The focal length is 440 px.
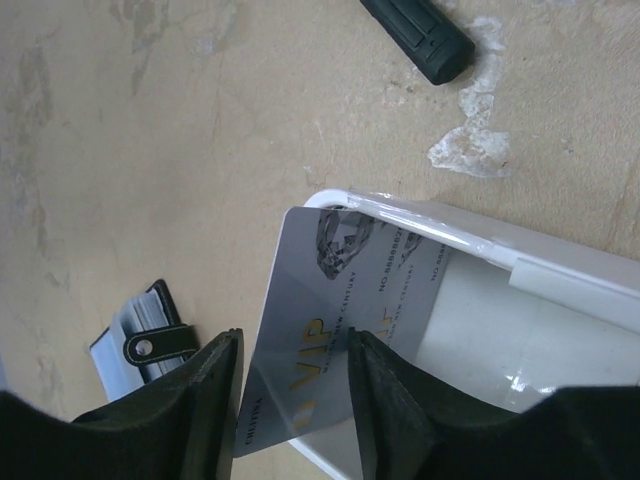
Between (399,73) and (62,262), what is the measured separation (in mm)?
404

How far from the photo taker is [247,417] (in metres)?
0.123

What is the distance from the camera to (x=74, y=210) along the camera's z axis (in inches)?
15.74

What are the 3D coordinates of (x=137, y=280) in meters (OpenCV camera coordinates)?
(-0.147, 0.033, 0.342)

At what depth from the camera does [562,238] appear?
0.501 feet

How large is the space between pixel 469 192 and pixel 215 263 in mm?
167

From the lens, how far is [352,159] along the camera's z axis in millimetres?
202

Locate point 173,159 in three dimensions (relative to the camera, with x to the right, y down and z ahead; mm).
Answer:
(-100, -54, 290)

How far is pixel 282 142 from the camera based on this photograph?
227 mm

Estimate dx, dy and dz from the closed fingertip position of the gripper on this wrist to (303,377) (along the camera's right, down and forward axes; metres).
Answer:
(0.003, 0.005, -0.011)

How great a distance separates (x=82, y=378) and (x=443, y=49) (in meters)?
0.462

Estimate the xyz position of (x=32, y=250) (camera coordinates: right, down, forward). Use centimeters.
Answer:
(-33.7, 1.2, 48.9)

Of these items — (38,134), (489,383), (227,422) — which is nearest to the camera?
(227,422)

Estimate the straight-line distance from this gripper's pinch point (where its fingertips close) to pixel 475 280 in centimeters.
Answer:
7.6

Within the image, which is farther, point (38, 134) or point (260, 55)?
point (38, 134)

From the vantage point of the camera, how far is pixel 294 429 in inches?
5.54

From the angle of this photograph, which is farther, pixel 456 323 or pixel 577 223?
pixel 456 323

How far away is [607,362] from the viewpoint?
14.7cm

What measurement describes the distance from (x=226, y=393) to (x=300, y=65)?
0.523 ft

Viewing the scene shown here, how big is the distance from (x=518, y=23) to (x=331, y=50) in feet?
0.265

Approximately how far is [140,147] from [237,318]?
149mm

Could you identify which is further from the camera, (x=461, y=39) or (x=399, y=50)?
(x=399, y=50)

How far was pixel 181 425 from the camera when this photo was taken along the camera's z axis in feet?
0.264

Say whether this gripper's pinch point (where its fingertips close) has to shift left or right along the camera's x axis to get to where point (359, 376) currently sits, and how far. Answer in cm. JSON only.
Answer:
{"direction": "right", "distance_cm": 2.1}

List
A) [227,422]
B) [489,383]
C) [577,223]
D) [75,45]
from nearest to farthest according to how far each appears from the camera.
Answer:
[227,422], [577,223], [489,383], [75,45]

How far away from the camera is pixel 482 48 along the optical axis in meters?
0.161

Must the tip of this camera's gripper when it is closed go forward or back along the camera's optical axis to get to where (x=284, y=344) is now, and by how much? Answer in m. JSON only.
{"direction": "back", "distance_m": 0.023}
